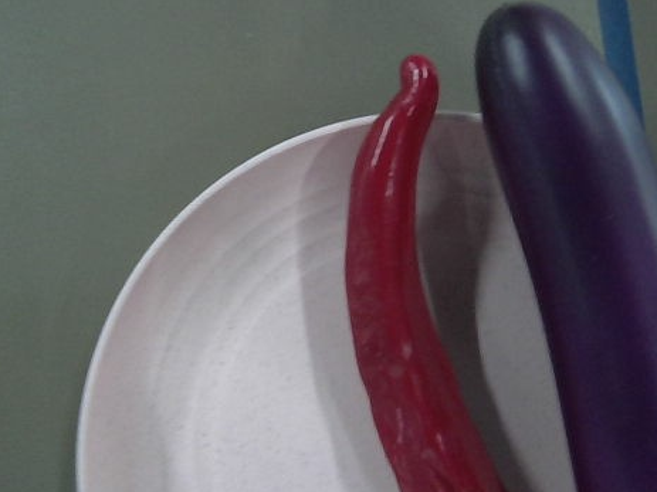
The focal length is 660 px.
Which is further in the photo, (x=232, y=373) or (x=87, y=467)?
(x=232, y=373)

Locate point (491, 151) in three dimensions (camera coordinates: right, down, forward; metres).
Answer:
(0.050, -0.029, 0.203)

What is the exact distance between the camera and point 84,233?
244 millimetres

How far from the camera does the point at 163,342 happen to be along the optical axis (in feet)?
0.711

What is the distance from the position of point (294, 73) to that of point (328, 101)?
17 millimetres

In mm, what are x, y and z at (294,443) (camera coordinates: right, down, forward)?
(-12, 66, 224)

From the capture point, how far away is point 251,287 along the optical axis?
22.7 cm

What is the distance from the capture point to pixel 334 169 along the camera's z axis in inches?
8.70

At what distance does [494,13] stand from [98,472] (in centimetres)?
19.4

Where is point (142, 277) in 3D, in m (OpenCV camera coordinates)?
(-0.058, 0.010, 0.205)

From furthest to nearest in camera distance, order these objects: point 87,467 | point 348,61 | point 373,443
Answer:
1. point 348,61
2. point 373,443
3. point 87,467

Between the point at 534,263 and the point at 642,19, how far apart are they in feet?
0.362

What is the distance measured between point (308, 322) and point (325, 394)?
25mm

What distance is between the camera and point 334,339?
0.227 metres

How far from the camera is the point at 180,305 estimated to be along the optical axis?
8.59 inches

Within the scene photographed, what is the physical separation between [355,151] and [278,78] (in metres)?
0.048

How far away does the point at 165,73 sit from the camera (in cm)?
24.7

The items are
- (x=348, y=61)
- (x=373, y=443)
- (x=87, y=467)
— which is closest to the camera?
(x=87, y=467)

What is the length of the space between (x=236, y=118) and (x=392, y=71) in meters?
0.060

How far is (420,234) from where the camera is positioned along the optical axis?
8.98 inches

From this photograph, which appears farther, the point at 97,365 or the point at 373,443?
the point at 373,443

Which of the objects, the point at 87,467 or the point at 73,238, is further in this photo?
the point at 73,238

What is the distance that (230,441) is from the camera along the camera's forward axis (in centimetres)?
22.4
